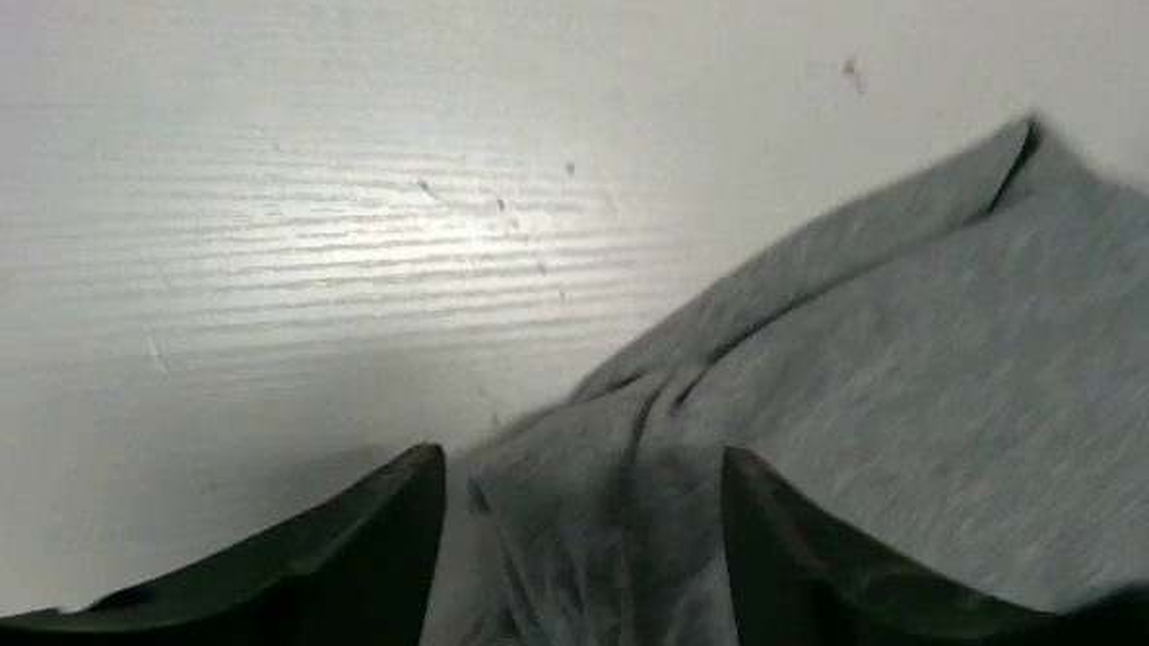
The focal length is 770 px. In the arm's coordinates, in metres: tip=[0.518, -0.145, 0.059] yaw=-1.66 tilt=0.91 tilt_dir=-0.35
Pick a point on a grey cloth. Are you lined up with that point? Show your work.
Grey cloth: at (977, 361)
Going straight down, the gripper lands at: (559, 454)
Error right in the image ~ 0.108 m
Error up in the image ~ 0.020 m
Image right, in the arm's axes = (cos(yaw), sin(yaw)) = (cos(-1.66), sin(-1.66)) = (-0.089, -0.996)
Image up, in the arm's axes = (-sin(yaw), cos(yaw)) = (0.996, -0.089)
Move = error right * image right + error up * image up = 0.108 * (-0.089, -0.996) + 0.020 * (0.996, -0.089) = (0.010, -0.109) m
Target = tip + move = (0.518, -0.145) + (0.010, -0.109) = (0.528, -0.254) m
Length of the move = sqrt(0.010**2 + (-0.109)**2) = 0.109 m
Lined up (within 0.02 m)? 0.109 >= 0.02, so no
